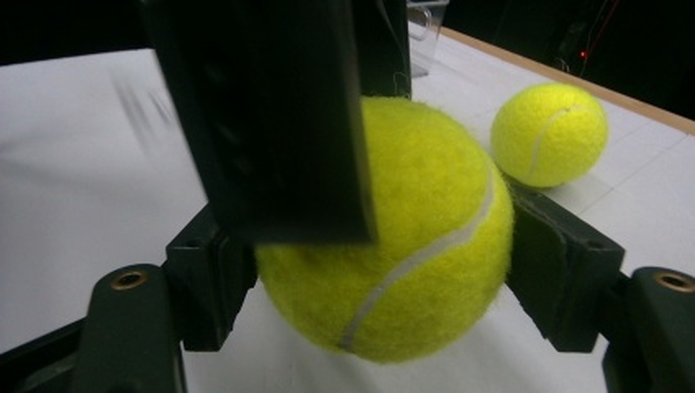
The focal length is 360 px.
Which of point 435,213 and point 63,282 is the camera farther from? point 63,282
Check whether the distance from the camera to point 605,99 exceeds 28 cm. Return a boolean. True
Check whether the distance from the camera to point 69,77 is below 70 cm. Return a boolean. True
Which has the larger depth value, point 607,49 or point 679,282? point 607,49
Does point 523,33 fall at a range of less than 300 cm from the camera? Return a boolean. True
How far is point 63,282 from point 605,99? I need it in centimeters. Number only. 51.2
